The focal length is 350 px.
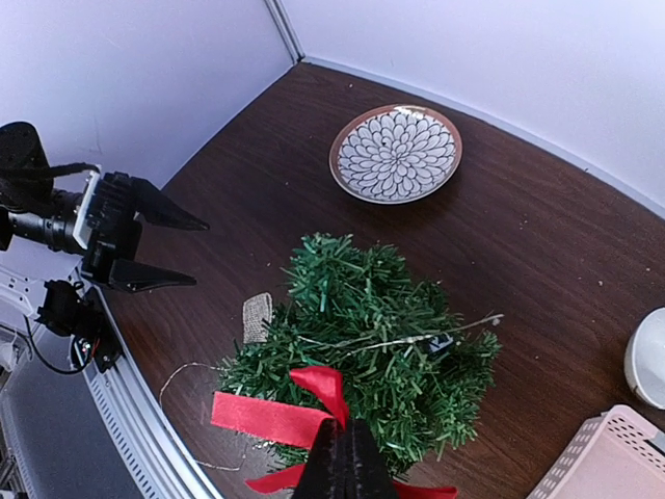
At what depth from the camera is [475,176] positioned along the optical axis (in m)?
0.502

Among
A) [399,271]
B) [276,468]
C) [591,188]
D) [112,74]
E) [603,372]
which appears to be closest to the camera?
[399,271]

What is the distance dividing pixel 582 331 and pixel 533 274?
0.325 ft

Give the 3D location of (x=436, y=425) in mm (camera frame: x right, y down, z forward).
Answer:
(61, 110, 192)

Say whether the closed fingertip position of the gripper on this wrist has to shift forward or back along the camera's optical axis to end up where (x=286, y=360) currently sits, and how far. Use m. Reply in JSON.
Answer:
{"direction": "forward", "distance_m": 0.074}

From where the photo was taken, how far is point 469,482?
31.7 cm

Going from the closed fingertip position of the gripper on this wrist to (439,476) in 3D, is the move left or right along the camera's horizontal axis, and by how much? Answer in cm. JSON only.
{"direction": "right", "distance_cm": 11.3}

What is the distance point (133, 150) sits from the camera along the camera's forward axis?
66.0cm

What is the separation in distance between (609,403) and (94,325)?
818 mm

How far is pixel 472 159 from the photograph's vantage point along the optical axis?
51.7 cm

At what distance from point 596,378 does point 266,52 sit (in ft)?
3.020

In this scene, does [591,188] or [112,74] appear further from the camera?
[112,74]

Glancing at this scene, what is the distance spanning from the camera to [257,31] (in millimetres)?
721

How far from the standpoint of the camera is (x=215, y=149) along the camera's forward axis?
71.0 cm

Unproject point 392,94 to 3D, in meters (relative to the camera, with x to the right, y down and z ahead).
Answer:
(0.106, -0.297, 0.639)

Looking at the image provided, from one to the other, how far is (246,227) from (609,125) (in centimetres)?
59.7

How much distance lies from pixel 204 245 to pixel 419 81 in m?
0.510

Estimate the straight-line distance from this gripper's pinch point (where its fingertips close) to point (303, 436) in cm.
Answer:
1.6

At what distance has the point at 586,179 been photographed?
44.3 cm

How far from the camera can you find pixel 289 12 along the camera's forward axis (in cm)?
71.0

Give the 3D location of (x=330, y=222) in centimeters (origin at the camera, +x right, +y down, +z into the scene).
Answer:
(-1.0, -3.6, 53.3)

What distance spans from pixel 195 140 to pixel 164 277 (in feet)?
1.933

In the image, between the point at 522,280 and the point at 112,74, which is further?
the point at 112,74

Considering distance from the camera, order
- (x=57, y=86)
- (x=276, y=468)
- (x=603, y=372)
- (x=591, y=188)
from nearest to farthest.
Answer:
1. (x=603, y=372)
2. (x=276, y=468)
3. (x=591, y=188)
4. (x=57, y=86)

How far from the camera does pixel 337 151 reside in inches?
21.92

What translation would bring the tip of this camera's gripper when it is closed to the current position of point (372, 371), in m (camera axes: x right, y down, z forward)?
(0.016, 0.008, 0.077)
